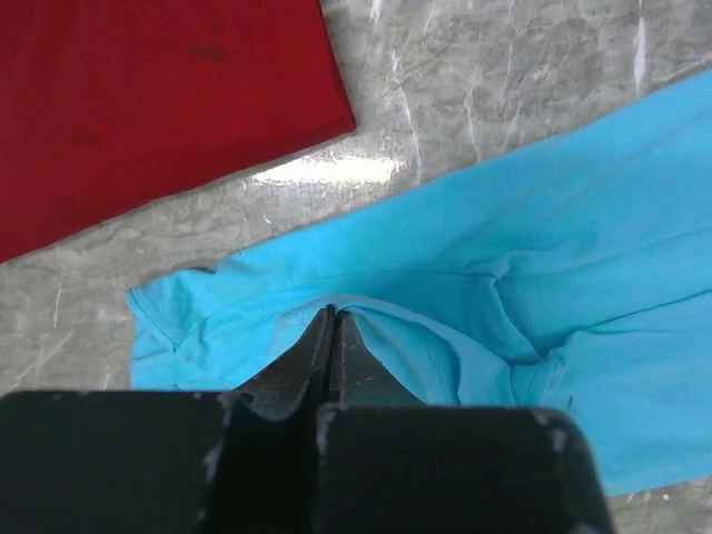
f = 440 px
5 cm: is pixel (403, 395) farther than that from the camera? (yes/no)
yes
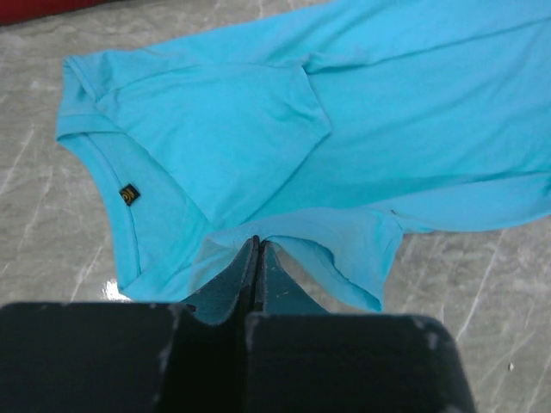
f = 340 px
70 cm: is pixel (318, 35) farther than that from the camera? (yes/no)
no
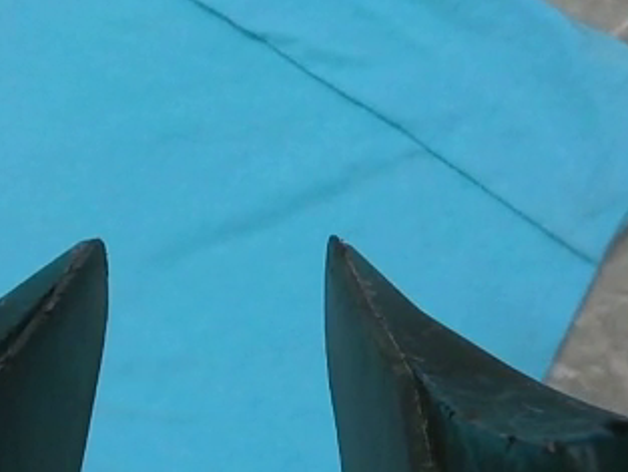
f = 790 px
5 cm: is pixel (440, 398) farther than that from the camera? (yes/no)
yes
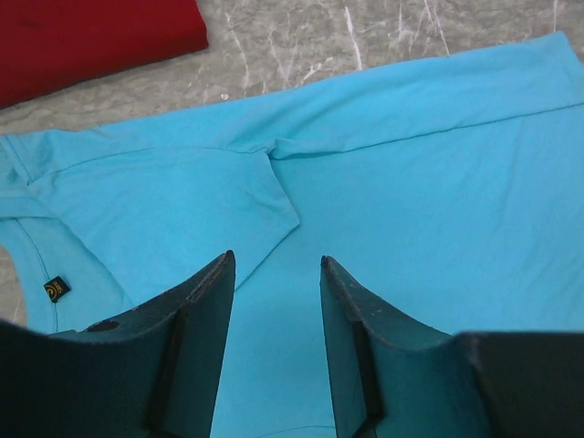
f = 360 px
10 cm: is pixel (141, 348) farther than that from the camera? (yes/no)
no
